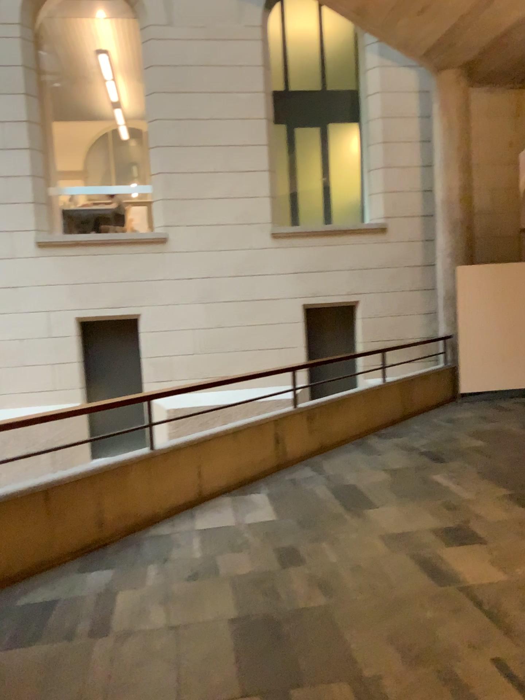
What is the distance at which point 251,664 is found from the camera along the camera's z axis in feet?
8.25

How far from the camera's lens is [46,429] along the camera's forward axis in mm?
3775

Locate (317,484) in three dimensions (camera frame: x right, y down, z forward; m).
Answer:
(0.46, 1.16, 4.94)

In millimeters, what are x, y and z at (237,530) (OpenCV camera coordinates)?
(-180, 1276, 4047)

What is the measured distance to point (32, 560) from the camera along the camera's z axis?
3609 millimetres

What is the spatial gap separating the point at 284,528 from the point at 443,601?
1.35m

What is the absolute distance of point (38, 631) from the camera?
289 centimetres

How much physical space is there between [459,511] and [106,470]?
251cm

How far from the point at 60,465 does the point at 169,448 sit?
914 mm

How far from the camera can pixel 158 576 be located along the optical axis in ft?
11.2

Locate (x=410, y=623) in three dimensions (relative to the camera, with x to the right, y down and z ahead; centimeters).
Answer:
(70, 131, 276)

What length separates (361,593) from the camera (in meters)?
3.07

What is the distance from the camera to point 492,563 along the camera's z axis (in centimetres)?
332

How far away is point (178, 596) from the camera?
10.4 feet

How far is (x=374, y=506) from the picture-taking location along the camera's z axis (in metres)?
4.33

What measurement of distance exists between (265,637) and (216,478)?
2.19 m
